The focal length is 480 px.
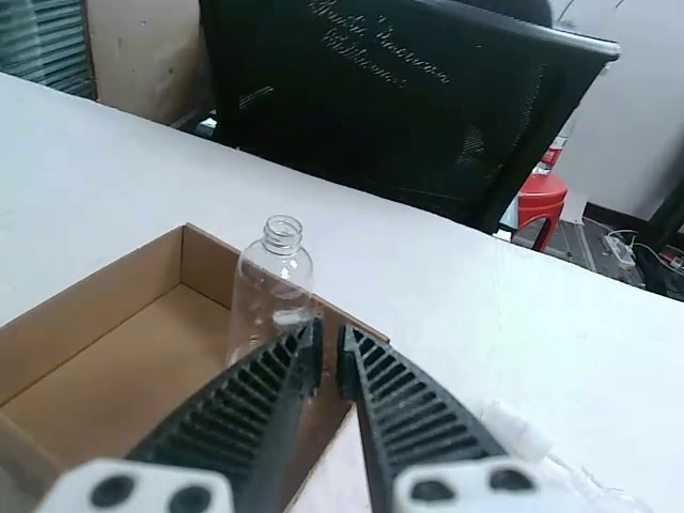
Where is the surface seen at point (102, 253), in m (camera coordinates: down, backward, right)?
(-0.002, -0.355, -0.182)

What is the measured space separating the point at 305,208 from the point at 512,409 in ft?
0.831

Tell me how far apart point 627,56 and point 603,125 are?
0.279 m

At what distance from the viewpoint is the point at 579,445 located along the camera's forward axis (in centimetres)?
33.0

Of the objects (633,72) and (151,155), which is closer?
(151,155)

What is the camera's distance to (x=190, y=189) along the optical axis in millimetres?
439

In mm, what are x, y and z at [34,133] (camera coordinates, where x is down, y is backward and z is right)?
(-113, -441, -289)

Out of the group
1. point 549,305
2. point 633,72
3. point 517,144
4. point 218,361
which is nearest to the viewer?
point 218,361

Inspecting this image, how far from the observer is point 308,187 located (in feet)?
1.624

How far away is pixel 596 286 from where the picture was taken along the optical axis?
19.29 inches

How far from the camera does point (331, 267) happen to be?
1.337ft

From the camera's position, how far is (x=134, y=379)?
29.2 cm

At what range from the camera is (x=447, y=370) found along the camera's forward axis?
352mm

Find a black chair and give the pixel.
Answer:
[405, 96]

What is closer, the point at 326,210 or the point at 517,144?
the point at 326,210

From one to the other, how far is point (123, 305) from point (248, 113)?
466mm

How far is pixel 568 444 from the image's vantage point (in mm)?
328

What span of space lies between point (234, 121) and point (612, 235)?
1958mm
